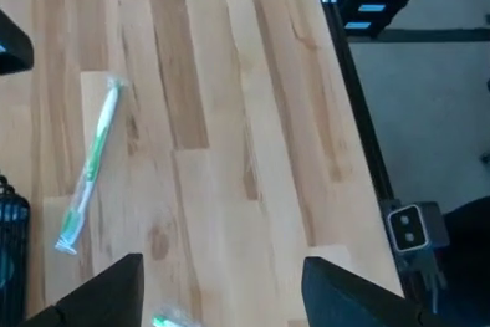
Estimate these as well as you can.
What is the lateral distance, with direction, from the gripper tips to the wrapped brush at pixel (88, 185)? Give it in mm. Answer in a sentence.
Lining my fingers up with the wrapped brush at pixel (88, 185) takes a sideways move of 108 mm to the left.
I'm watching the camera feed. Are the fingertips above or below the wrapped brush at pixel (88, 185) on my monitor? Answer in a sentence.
The fingertips appear below the wrapped brush at pixel (88, 185) in the image.
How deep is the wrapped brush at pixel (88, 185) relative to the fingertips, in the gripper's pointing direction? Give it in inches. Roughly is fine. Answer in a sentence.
Along where the gripper points, the separation between its tips and the wrapped brush at pixel (88, 185) is 11 in.
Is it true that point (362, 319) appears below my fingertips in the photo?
Yes.
